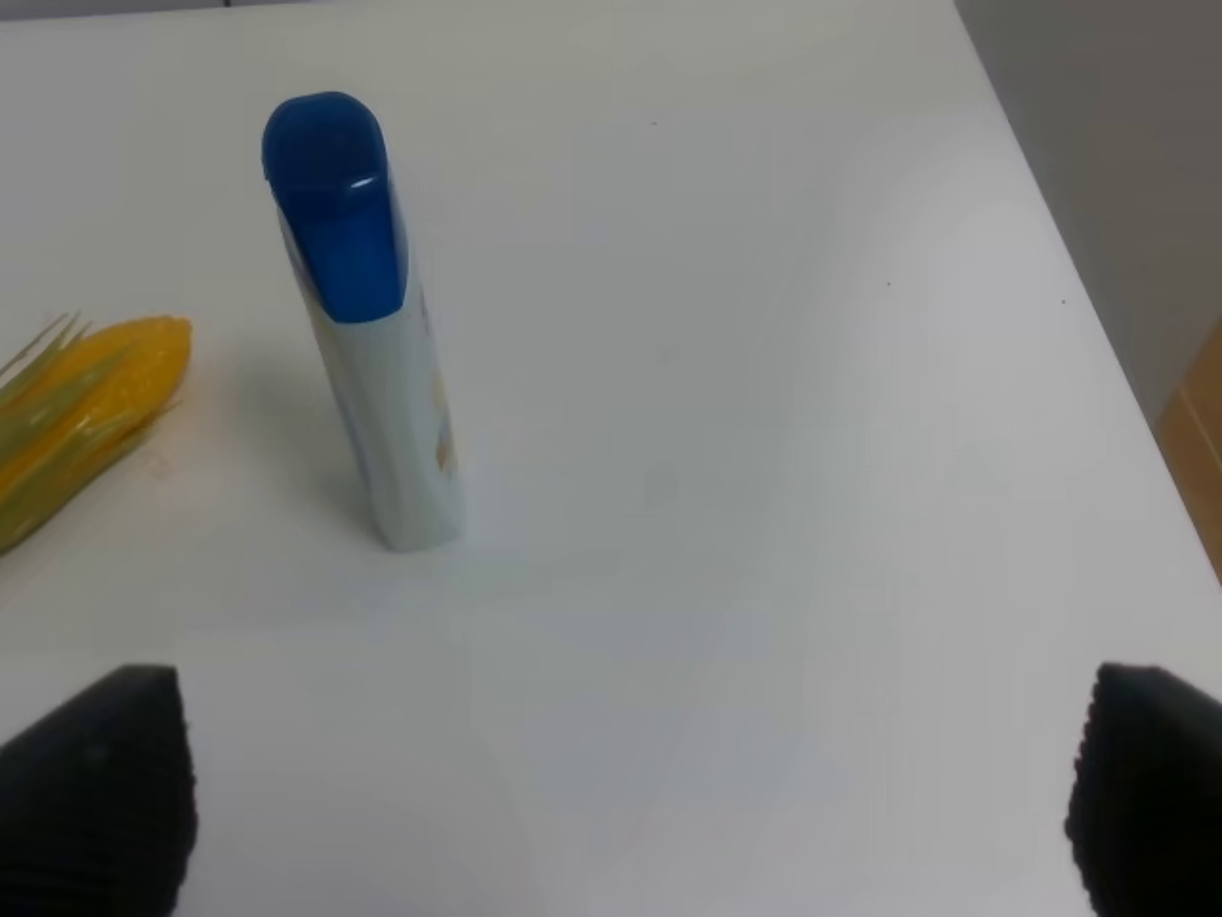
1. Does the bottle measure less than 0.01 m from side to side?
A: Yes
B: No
B: No
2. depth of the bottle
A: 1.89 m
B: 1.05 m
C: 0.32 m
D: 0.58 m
C: 0.32 m
